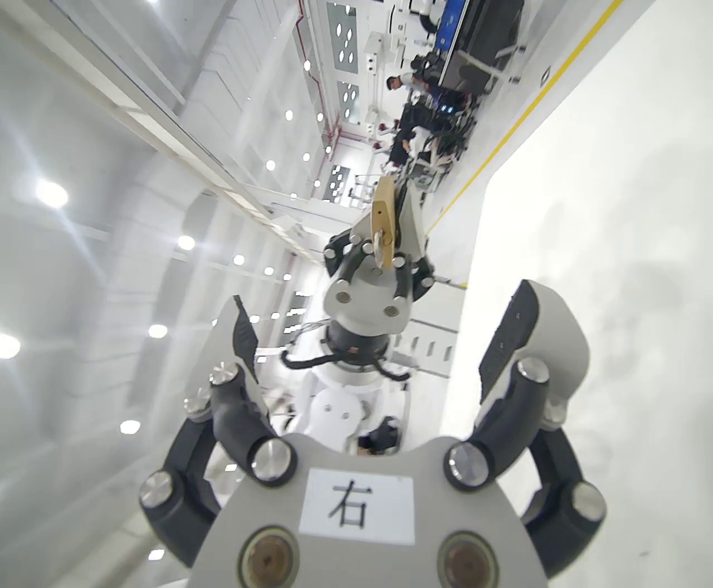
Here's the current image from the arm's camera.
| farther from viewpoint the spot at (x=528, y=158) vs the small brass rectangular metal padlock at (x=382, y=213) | spot at (x=528, y=158) |
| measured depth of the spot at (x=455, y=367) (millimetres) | 474 |
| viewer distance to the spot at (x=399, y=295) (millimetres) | 191 |
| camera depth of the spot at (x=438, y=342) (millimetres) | 2159 |
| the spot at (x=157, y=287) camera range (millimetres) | 3219 |
